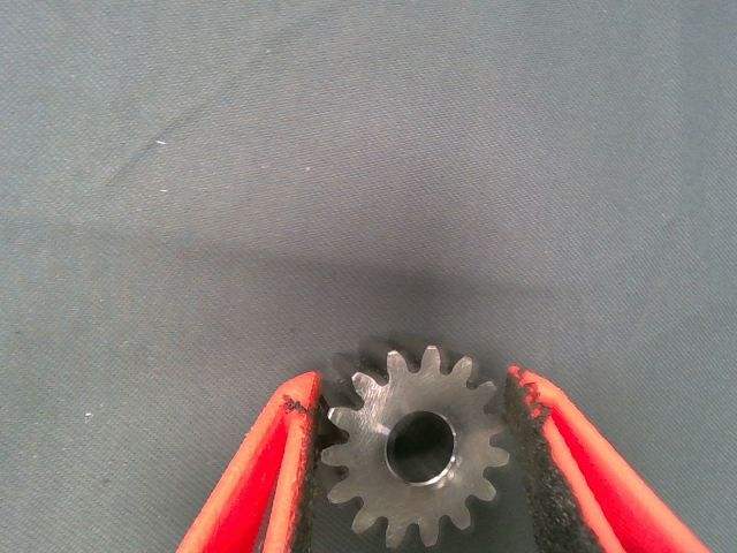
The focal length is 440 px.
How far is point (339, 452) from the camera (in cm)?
8.4
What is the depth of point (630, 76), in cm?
13.7
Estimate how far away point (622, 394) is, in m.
0.139
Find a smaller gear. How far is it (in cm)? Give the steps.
Position in the image: (415, 459)
Edge pixels: (326, 463), (497, 433)
Apparent size = sqrt((497 - 326)^2 + (463 - 433)^2) = 174 px
Actual size ≈ 3.5 cm
Distance = focal length * actual size / apparent size = 440 * 3.5 / 174 = 8.9 cm
